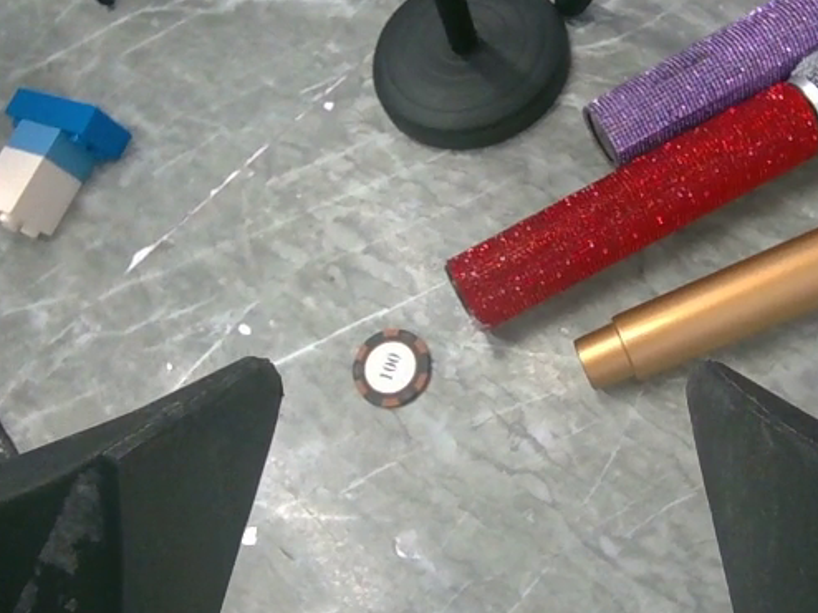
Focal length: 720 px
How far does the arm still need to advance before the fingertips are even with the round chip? 12.0cm
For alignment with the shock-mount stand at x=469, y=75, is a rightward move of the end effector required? no
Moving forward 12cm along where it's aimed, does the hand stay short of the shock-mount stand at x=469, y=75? yes
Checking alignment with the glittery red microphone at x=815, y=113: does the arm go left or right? right
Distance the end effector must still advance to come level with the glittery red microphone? 19.1cm
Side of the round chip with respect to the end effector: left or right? left
